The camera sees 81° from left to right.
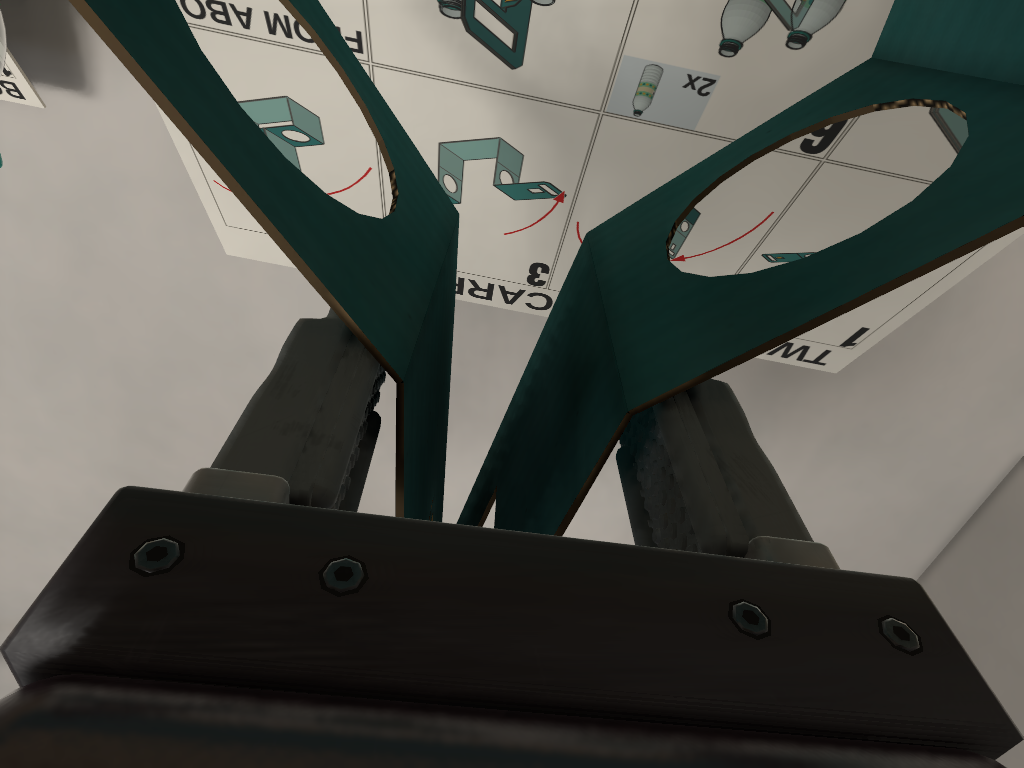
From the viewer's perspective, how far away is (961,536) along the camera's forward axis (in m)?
0.881

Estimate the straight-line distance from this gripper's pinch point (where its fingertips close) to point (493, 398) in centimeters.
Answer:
65.7

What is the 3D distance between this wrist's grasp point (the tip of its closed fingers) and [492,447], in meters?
0.104

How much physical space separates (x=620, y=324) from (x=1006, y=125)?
0.081 meters

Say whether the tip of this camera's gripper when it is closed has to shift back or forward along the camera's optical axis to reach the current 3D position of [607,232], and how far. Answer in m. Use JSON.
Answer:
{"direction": "forward", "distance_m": 0.038}

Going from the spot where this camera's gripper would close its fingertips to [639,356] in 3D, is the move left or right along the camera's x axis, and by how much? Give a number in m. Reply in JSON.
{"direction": "right", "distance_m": 0.028}

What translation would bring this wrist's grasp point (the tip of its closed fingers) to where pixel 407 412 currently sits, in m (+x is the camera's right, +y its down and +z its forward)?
(-0.021, 0.018, -0.032)

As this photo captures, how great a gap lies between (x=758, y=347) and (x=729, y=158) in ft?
0.312

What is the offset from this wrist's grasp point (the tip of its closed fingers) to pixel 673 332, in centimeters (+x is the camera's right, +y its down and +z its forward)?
(3.5, 0.1, -2.7)

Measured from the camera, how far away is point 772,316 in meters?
0.111

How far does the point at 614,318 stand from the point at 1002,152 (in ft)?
0.258

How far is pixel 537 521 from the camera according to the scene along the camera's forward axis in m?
0.151

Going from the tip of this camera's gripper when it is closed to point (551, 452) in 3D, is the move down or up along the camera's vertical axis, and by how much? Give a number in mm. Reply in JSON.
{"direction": "down", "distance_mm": 30}

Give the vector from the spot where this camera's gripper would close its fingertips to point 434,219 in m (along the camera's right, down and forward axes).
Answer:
(-0.022, -0.036, 0.020)

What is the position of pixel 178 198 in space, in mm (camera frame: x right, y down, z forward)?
(-383, -213, 684)

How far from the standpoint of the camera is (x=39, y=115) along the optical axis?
2.110ft

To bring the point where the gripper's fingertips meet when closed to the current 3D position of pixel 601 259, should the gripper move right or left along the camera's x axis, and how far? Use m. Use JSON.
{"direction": "right", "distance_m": 0.027}

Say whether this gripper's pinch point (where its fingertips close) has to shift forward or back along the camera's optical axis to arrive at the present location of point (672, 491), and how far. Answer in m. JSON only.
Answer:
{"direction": "back", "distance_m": 0.042}

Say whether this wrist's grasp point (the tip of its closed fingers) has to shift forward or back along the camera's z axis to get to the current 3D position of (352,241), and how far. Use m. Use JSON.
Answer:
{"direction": "back", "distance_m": 0.033}

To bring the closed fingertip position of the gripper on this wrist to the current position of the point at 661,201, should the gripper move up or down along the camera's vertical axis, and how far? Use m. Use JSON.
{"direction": "up", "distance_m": 0.044}
